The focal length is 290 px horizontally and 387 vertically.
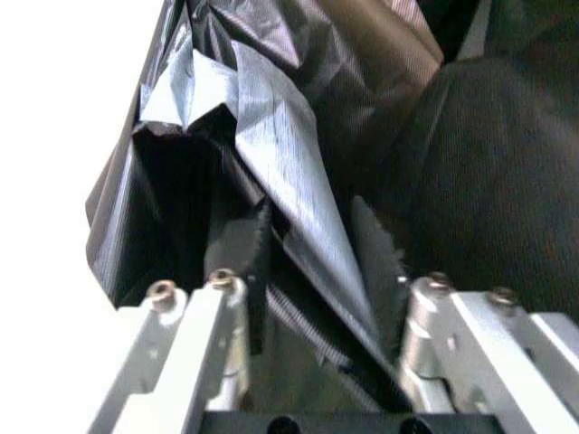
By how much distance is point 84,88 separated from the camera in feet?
0.62

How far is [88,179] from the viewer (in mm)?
193

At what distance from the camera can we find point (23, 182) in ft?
0.57

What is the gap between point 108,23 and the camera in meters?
0.20

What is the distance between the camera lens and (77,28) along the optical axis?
0.610 feet

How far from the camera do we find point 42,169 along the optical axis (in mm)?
178

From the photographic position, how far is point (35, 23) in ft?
0.57

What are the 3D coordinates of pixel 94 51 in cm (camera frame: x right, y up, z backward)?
(-12.8, 8.3, -19.1)

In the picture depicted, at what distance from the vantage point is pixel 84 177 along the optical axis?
7.52 inches

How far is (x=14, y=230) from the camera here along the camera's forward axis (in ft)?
0.56

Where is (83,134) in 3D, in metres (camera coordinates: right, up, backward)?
(-0.133, 0.041, -0.188)
